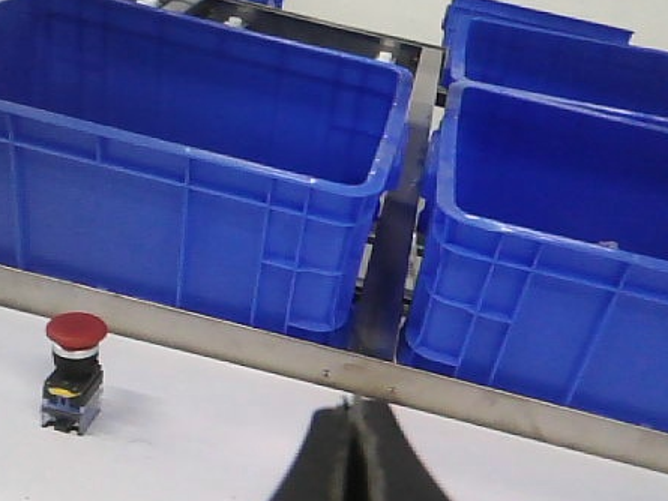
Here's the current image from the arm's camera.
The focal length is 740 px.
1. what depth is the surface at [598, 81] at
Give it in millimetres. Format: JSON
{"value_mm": 1078}
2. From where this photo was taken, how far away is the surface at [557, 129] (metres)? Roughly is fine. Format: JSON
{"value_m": 0.81}
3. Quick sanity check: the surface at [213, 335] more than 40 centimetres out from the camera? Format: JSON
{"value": true}
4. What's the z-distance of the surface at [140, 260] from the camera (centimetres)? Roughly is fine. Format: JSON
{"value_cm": 61}
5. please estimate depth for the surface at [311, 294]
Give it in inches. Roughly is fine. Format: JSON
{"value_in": 24}
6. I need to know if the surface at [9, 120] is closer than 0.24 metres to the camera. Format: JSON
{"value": false}
